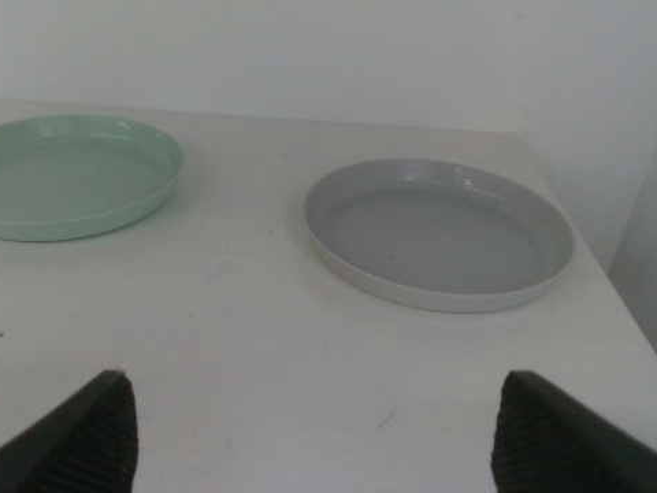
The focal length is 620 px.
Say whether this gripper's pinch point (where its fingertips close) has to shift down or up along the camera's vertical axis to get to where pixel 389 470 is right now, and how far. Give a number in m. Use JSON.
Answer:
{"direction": "down", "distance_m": 0.070}

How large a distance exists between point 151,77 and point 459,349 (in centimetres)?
41.2

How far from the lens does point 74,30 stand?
1.880 feet

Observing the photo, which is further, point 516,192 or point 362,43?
point 362,43

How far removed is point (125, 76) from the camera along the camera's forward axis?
0.598 metres

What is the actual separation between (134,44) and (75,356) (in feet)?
1.193

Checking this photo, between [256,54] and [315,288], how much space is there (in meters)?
0.295

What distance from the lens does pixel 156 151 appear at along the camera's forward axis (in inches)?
20.84

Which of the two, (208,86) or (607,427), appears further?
(208,86)

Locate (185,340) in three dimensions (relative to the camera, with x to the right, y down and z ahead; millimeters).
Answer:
(-80, 53, 342)

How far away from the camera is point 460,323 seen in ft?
1.236

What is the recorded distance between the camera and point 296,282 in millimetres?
397

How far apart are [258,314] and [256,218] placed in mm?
111

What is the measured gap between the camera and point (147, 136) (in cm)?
53.6

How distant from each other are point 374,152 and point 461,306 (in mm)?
245

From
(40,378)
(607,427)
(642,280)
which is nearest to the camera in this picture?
(607,427)

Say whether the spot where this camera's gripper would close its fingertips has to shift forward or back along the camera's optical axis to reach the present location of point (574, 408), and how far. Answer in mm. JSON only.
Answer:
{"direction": "back", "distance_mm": 18}

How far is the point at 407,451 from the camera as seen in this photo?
0.967 ft

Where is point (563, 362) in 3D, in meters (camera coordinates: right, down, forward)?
(0.131, 0.065, 0.359)

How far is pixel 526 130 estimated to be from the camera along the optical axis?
64.2 cm

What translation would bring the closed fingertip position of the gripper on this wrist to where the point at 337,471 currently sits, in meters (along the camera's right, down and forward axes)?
(0.005, 0.070, 0.162)

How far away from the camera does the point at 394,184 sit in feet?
1.717

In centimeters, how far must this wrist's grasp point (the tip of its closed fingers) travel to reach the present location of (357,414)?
19.9

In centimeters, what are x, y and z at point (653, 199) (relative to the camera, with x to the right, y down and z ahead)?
(32.5, -4.7, 64.7)

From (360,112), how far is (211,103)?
0.150 m

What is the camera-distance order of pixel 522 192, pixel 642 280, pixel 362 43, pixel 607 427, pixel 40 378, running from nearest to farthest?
pixel 607 427
pixel 40 378
pixel 522 192
pixel 362 43
pixel 642 280
